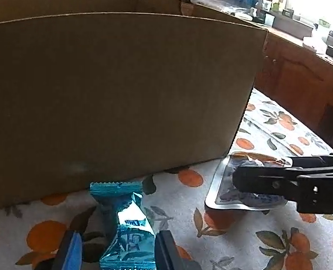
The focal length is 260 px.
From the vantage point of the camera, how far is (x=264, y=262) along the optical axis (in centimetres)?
15.7

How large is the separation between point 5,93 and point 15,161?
0.045 meters

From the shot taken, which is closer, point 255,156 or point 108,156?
point 108,156

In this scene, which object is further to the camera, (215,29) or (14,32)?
(215,29)

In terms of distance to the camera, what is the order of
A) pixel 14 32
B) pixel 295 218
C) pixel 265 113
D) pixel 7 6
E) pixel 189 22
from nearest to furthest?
pixel 14 32, pixel 189 22, pixel 295 218, pixel 7 6, pixel 265 113

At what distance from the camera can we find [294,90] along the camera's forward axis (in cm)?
129.6

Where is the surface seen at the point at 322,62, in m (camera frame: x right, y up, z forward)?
(0.785, 0.379, 1.107)

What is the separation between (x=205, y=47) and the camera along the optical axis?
0.513 ft

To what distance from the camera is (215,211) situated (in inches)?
7.40

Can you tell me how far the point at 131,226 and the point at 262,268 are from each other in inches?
3.75

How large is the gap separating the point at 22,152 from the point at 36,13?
233mm

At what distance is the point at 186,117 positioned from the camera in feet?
0.609

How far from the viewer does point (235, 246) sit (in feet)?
0.541

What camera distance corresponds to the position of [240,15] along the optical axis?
1.543 meters

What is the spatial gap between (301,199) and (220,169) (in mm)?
102

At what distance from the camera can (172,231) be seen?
0.167 meters

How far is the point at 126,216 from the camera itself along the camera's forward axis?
14.9 cm

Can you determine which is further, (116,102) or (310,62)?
(310,62)

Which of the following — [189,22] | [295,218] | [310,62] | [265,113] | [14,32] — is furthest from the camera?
[310,62]

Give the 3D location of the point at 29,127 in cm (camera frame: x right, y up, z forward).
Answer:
(-7.2, 0.5, 12.7)

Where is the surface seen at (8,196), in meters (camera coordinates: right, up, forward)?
(-0.102, -0.038, 0.146)

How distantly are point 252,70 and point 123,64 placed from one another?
10.5 cm

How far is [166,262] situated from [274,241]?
12.1 cm
